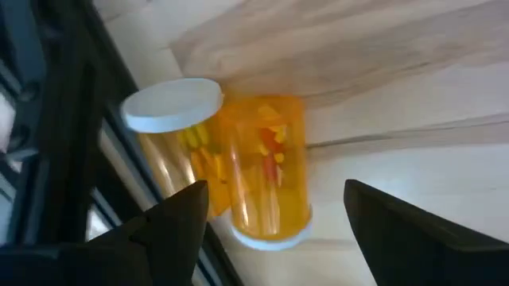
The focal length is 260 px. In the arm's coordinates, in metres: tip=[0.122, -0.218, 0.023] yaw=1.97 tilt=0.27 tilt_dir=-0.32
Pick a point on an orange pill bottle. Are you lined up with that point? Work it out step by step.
Orange pill bottle: pixel (266, 166)
Where the gripper would land: (285, 156)
Offset right in the picture ≈ -0.010 m
Offset up in the picture ≈ -0.005 m
Picture right, in the arm's axes = (cos(yaw), sin(yaw)) = (cos(1.97), sin(1.97)) = (-0.389, 0.921)
Picture up, in the arm's axes = (-sin(yaw), cos(yaw)) = (-0.921, -0.389)
Move = offset right × picture right + offset up × picture up = -0.010 × (-0.389, 0.921) + (-0.005) × (-0.921, -0.389) = (0.008, -0.007) m
Goal = tip + move = (0.122, -0.218) + (0.008, -0.007) = (0.130, -0.225) m
Distance to move = √(0.008² + (-0.007)²) = 0.011 m
Lined up (within 0.02 m)? 0.011 < 0.02, so yes
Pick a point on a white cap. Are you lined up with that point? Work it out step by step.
White cap: pixel (172, 105)
Where the gripper would land: (285, 156)
Offset right in the picture ≈ -0.055 m
Offset up in the picture ≈ 0.026 m
Picture right, in the arm's axes = (cos(yaw), sin(yaw)) = (cos(1.97), sin(1.97)) = (-0.389, 0.921)
Picture up, in the arm's axes = (-sin(yaw), cos(yaw)) = (-0.921, -0.389)
Move = offset right × picture right + offset up × picture up = -0.055 × (-0.389, 0.921) + 0.026 × (-0.921, -0.389) = (-0.003, -0.061) m
Goal = tip + move = (0.122, -0.218) + (-0.003, -0.061) = (0.119, -0.279) m
Distance to move = √((-0.003)² + (-0.061)²) = 0.061 m
Lined up (within 0.02 m)? 0.061 ≥ 0.02, so no
